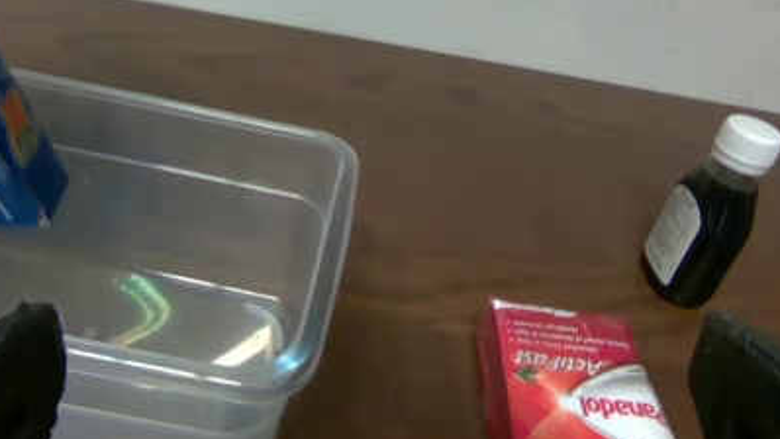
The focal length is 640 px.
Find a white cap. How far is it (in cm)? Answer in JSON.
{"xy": [749, 140], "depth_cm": 32.6}
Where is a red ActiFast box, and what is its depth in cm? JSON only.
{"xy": [575, 420], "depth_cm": 24.7}
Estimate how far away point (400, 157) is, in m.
0.450
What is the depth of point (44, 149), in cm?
25.5
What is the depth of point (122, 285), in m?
0.308
